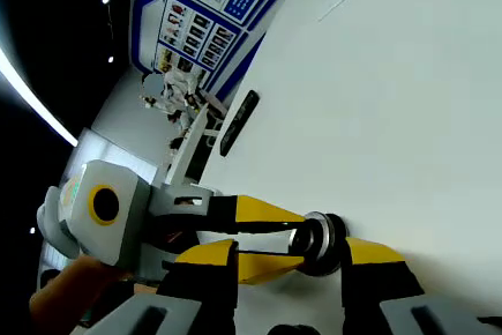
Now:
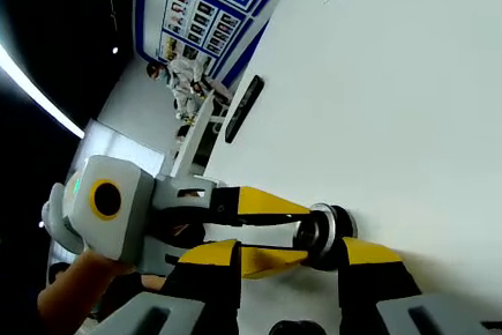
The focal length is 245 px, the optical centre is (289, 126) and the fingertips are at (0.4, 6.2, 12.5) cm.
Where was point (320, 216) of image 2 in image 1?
[314, 224]
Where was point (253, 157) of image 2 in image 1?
[248, 167]
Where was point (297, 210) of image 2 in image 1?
[292, 219]
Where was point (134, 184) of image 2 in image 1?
[131, 190]
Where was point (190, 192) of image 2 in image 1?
[187, 200]
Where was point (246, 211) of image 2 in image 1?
[243, 219]
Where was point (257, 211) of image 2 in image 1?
[254, 219]
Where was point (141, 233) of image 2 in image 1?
[137, 240]
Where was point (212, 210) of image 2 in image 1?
[210, 218]
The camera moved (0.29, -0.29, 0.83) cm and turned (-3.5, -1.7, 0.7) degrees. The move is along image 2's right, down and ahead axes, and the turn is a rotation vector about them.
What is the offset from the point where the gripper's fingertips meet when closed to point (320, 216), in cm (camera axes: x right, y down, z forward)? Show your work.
Match in image 1: (314, 224)
Lens distortion: too large to triangulate
Depth by eye ≈ 13.9 cm
Right of the camera ≈ 1.8 cm
Down from the camera ≈ 5.4 cm
Offset = (right, down, depth) - fingertips = (1.8, 5.4, 13.9) - (0.4, 6.2, 12.5) = (1.4, -0.8, 1.4) cm
Between the fingers? maybe
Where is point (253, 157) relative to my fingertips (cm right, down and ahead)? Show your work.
Match in image 1: (248, 167)
Lens distortion: small
Corrected for the turn = (248, 167) rotated by (3.5, 1.7, -0.7) degrees = (256, 152)
Disparity in y = 152 - 157 = -5 px, too small to triangulate
Depth by eye ≈ 35.2 cm
Right of the camera = (x - centre x) × depth / focal length = (253 - 289) × 35.2 / 245 = -5.2 cm
Down from the camera = (y - centre y) × depth / focal length = (157 - 126) × 35.2 / 245 = 4.5 cm
Offset = (right, down, depth) - fingertips = (-5.2, 4.5, 35.2) - (0.4, 6.2, 12.5) = (-5.6, -1.7, 22.7) cm
Between the fingers? no
